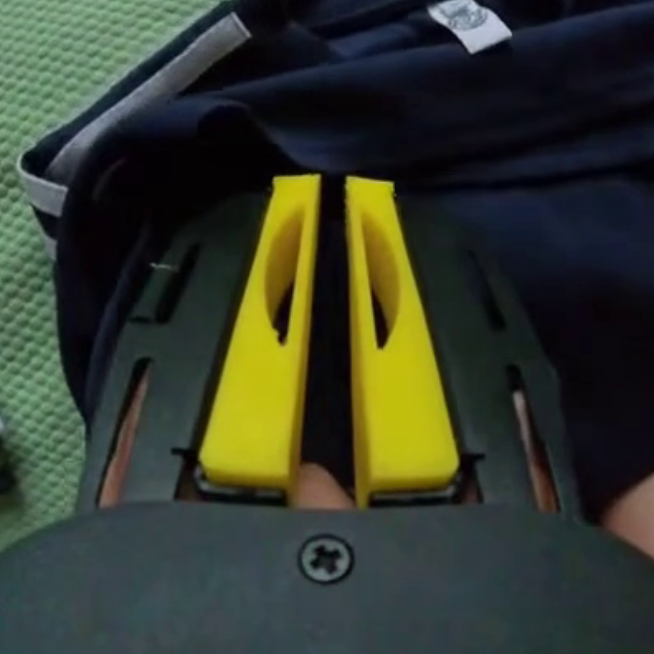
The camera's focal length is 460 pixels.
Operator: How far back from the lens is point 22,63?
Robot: Roughly 17.3 cm
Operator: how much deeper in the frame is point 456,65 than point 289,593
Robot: Roughly 12.0 cm
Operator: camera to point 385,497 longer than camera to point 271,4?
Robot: Nope
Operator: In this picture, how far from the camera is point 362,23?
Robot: Roughly 17.5 cm
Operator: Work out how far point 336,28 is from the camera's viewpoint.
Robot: Roughly 17.5 cm
